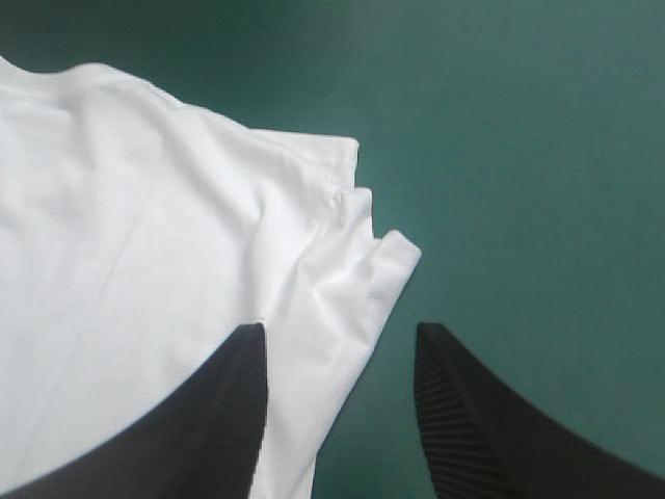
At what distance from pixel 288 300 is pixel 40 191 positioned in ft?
0.628

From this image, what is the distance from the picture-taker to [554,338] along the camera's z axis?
314 mm

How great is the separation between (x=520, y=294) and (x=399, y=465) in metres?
0.128

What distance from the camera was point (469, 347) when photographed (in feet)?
1.021

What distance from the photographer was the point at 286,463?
0.920 feet

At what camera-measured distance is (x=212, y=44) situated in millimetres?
430

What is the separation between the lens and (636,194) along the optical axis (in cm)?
36.2

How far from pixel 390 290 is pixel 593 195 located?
0.534 feet

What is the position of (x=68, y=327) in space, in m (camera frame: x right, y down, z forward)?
(-0.160, 0.062, 0.314)

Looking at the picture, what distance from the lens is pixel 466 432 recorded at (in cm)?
8.1

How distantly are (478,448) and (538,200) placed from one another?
1.032 feet

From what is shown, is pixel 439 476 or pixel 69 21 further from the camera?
pixel 69 21

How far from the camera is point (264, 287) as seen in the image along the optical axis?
32.8 cm

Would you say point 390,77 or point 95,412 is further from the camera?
point 390,77

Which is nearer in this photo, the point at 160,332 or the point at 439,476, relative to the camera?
the point at 439,476

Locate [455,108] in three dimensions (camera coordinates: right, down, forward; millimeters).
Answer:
(96, -90, 398)

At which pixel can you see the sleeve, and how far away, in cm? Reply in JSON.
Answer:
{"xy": [390, 260], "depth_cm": 33.2}

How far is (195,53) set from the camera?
424 mm
